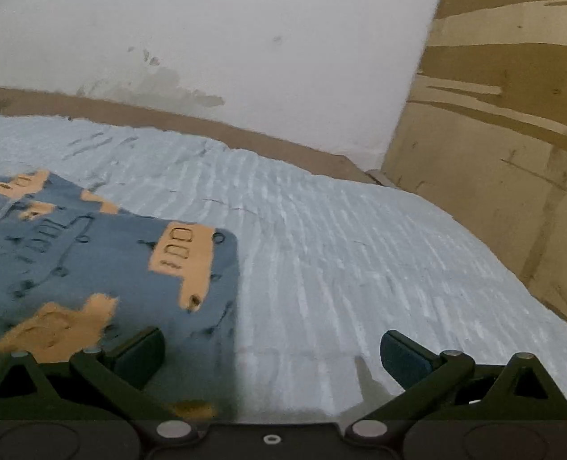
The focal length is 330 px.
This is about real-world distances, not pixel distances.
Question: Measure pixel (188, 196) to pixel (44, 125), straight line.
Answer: 38.4cm

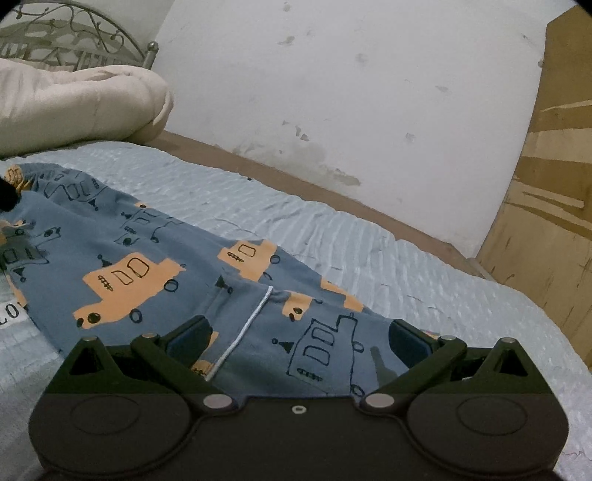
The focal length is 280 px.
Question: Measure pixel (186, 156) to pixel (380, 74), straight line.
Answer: 101.9cm

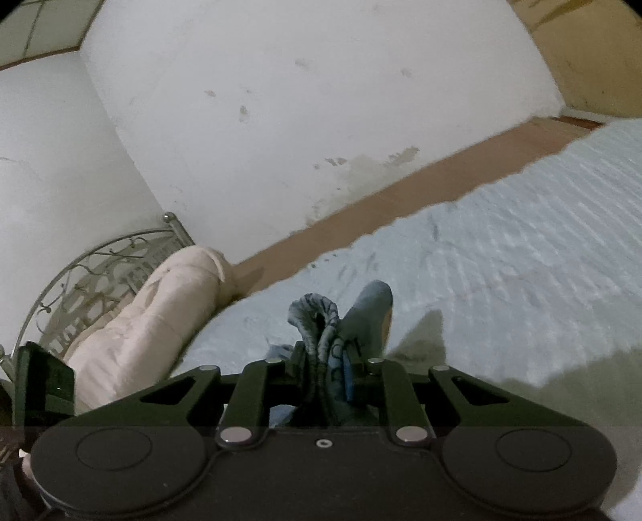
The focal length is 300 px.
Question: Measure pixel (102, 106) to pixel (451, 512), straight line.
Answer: 267.7cm

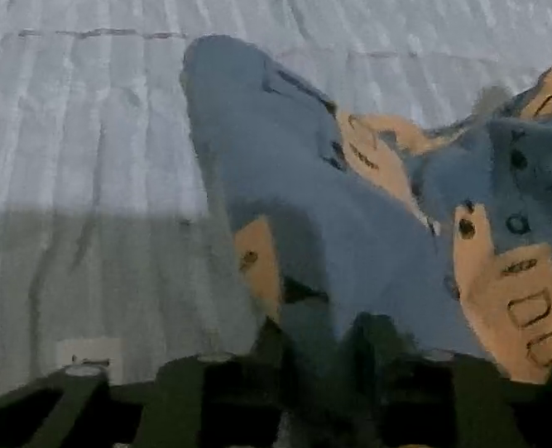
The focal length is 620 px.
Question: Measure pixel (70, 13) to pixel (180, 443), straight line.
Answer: 27.2cm

